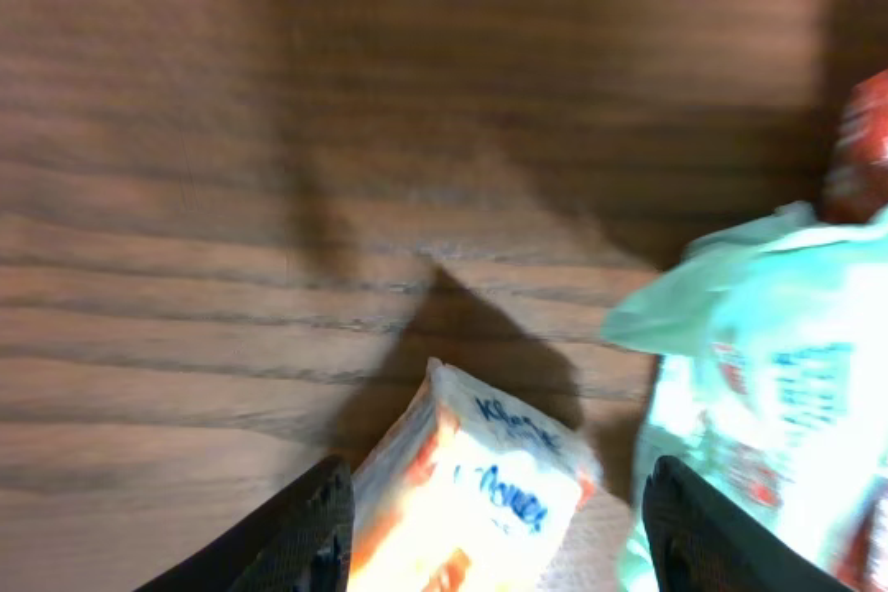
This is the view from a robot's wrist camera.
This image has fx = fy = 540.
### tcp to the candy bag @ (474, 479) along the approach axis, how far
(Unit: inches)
0.5 in

